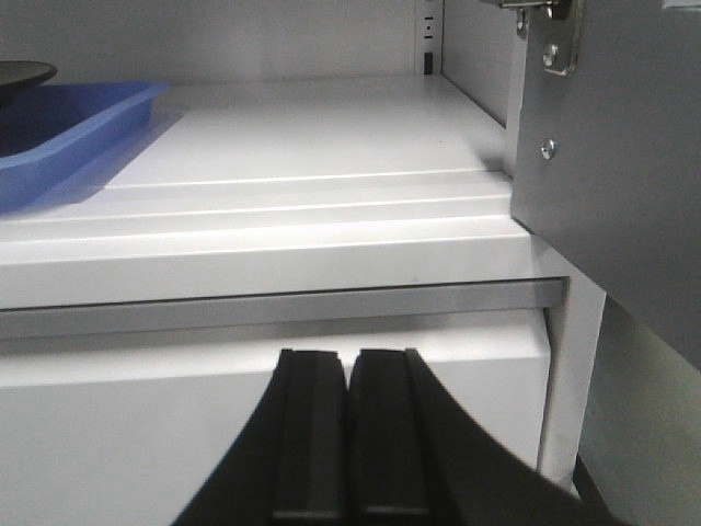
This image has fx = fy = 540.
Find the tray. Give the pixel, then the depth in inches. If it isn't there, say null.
<65, 136>, 12.1 inches
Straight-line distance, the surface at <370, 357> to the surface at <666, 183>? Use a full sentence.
The straight-line distance between the surface at <370, 357> and the surface at <666, 183> is 4.6 inches.
